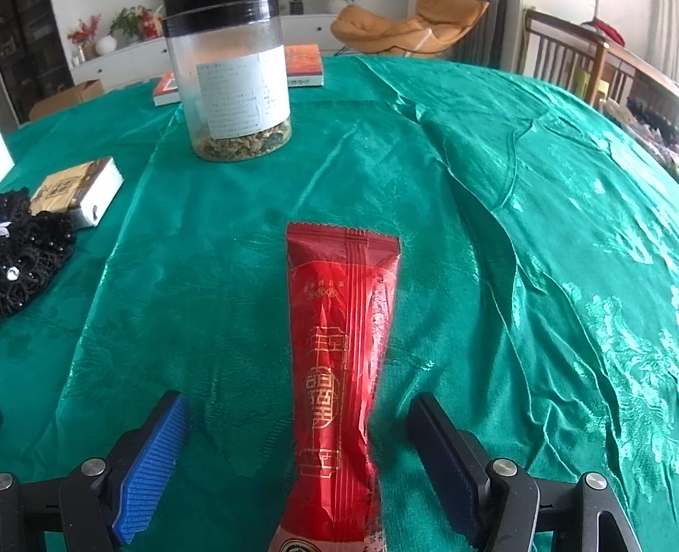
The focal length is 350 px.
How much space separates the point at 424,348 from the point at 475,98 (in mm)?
365

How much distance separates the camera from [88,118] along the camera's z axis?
359 millimetres

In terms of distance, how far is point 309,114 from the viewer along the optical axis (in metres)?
0.296

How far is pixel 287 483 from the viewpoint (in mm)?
99

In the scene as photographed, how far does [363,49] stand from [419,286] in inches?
73.12

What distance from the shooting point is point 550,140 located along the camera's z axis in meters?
0.303

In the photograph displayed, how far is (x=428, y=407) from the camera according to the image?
9.8 centimetres

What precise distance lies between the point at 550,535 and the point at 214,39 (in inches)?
11.70

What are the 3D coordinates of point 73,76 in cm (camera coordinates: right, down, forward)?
(-211.7, -174.9, 190.7)

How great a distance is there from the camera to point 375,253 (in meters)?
0.102

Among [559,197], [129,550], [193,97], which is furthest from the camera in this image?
[559,197]

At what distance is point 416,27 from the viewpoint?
54.03 inches

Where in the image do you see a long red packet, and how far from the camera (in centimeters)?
(336, 410), 8.4 centimeters

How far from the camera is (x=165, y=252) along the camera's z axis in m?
0.172

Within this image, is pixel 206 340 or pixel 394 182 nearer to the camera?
pixel 206 340

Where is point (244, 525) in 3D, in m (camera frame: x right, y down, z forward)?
(-0.028, 0.080, 0.088)

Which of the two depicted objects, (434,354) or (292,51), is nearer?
(434,354)

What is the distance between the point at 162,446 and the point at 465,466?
81 millimetres
